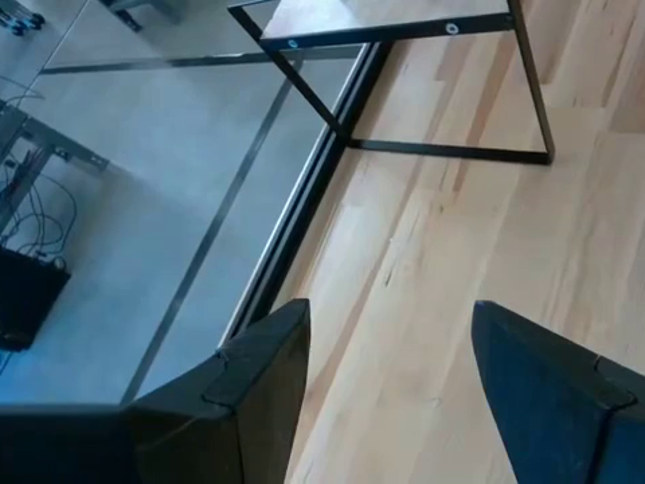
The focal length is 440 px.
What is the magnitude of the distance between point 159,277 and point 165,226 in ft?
0.89

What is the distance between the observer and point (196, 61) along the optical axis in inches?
108.10

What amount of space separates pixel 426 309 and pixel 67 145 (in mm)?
3164

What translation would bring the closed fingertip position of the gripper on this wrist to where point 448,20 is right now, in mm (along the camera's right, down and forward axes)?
(50, -142, 126)

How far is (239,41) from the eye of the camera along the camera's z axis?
8.323ft

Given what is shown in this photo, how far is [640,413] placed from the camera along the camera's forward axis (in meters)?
0.05

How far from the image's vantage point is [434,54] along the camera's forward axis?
1.414ft

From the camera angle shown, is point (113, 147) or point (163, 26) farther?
point (163, 26)

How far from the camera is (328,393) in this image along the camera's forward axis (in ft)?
1.13

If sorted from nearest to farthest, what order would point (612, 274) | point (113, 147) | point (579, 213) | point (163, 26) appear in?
point (612, 274) < point (579, 213) < point (113, 147) < point (163, 26)

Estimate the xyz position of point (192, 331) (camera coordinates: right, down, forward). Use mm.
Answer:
(-515, 358, 1791)

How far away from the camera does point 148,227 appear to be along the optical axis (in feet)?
7.44

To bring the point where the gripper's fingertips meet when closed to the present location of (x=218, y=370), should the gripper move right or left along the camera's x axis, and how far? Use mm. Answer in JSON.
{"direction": "left", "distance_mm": 36}

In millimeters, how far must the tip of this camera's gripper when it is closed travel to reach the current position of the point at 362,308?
252

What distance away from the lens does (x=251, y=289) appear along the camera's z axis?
417 mm

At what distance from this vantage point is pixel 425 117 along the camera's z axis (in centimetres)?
40.4

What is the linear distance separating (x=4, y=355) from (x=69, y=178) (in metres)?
1.15

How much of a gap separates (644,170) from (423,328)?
18.8 centimetres

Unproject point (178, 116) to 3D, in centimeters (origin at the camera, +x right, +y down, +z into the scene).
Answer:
(-82.0, -72.0, 257.2)

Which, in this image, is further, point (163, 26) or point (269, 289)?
point (163, 26)

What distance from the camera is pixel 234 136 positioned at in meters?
2.18

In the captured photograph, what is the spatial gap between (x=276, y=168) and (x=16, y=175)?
1840 millimetres

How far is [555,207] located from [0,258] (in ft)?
8.90

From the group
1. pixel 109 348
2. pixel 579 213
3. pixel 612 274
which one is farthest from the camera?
pixel 109 348

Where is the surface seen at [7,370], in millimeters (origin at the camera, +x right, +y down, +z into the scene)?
(-1676, 686, 2453)

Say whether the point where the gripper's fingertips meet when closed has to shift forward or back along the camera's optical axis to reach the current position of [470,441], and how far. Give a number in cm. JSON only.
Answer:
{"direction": "forward", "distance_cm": 16.3}

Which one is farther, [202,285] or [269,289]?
[202,285]
